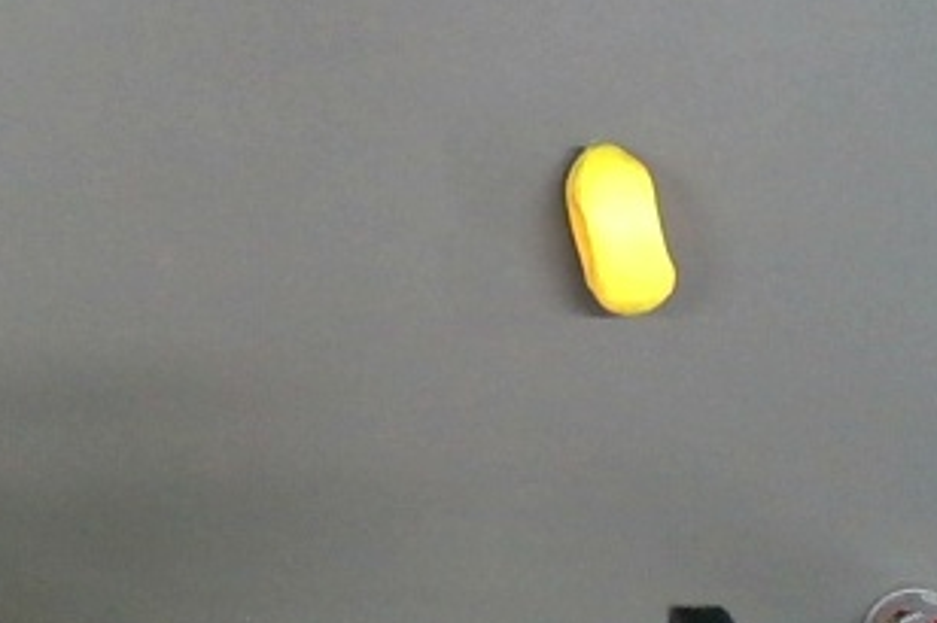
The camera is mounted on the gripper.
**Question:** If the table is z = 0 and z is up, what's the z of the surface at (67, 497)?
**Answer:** 0.000 meters

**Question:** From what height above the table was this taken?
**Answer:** 0.600 meters

